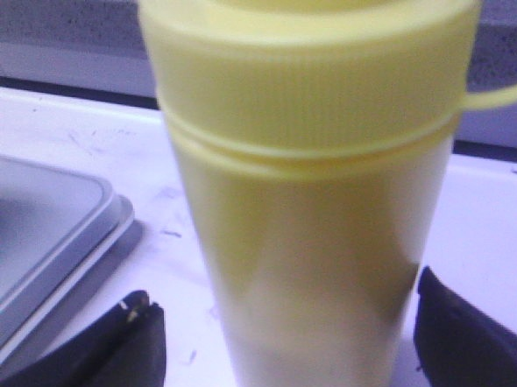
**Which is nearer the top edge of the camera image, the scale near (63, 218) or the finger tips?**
the scale near (63, 218)

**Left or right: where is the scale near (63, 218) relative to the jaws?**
left

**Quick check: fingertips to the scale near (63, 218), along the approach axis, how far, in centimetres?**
11.0 centimetres

